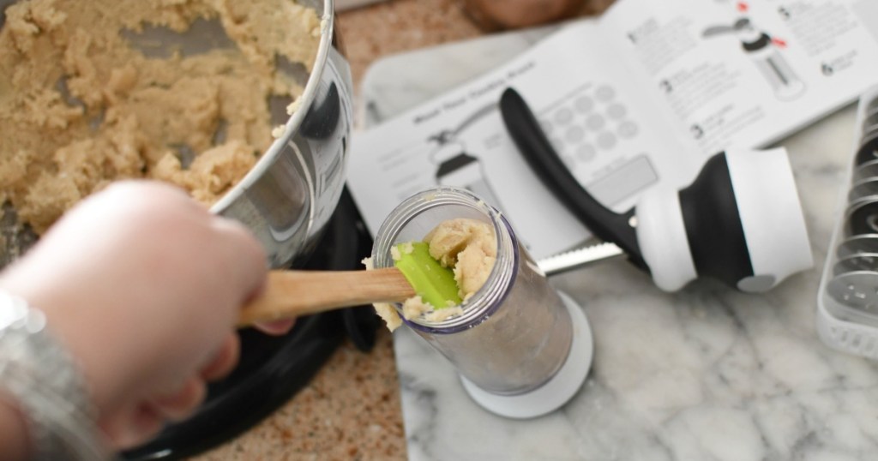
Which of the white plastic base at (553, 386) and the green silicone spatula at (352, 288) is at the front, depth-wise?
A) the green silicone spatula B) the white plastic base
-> A
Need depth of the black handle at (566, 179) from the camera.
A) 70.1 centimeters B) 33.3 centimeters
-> A
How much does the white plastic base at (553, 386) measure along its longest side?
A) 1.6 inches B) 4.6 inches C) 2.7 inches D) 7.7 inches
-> C
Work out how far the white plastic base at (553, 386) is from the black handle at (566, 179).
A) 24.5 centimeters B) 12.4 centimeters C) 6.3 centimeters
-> B
